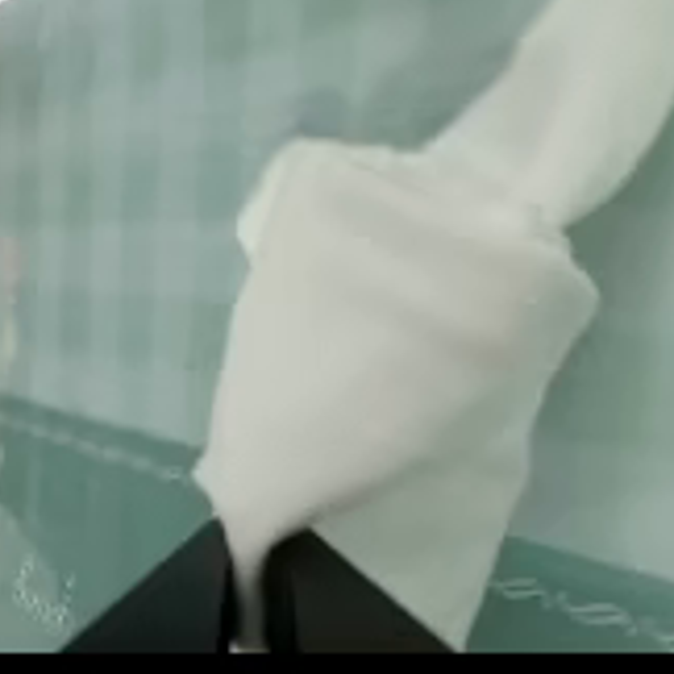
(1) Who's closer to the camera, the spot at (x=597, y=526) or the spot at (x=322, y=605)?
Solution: It looks like the spot at (x=322, y=605) is nearer.
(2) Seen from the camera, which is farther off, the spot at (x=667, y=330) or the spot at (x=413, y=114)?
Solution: The spot at (x=413, y=114) is farther.
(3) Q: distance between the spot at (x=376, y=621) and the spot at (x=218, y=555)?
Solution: I'd say 0.039 m.
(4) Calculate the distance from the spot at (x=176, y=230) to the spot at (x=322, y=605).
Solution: Somewhere around 0.394 m.
